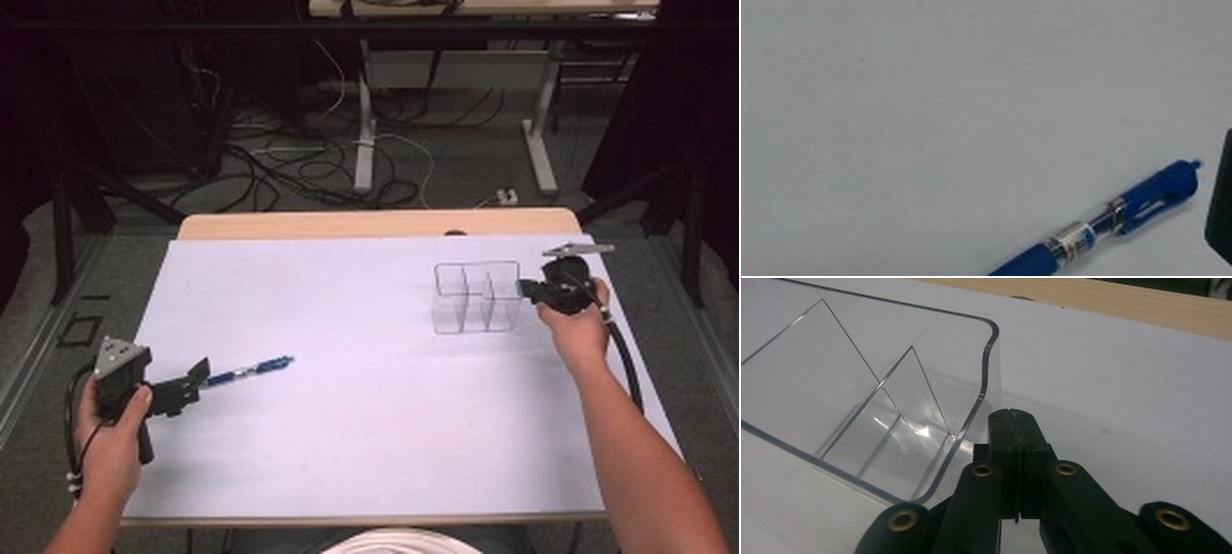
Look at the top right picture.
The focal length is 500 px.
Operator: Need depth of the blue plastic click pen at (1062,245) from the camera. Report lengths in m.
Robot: 0.178 meters.
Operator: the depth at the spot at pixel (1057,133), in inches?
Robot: 9.1 inches.
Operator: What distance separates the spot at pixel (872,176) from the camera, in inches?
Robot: 7.6 inches.
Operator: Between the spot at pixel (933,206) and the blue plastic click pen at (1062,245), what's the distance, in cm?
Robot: 4.9 centimeters.
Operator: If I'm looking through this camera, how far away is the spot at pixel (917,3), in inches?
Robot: 11.1 inches.
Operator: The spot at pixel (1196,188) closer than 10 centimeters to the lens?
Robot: Nope.
